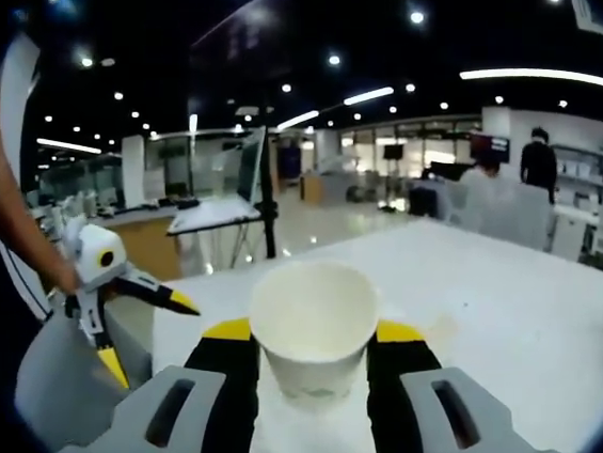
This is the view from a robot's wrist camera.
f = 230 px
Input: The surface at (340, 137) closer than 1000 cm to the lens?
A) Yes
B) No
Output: A
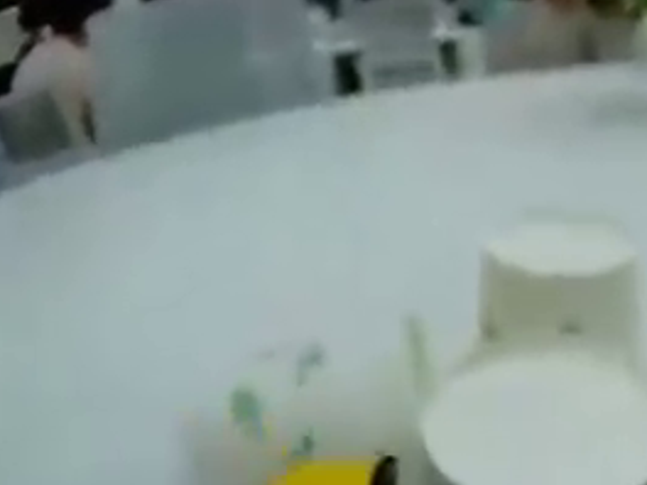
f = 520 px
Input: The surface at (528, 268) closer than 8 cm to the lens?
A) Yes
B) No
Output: B
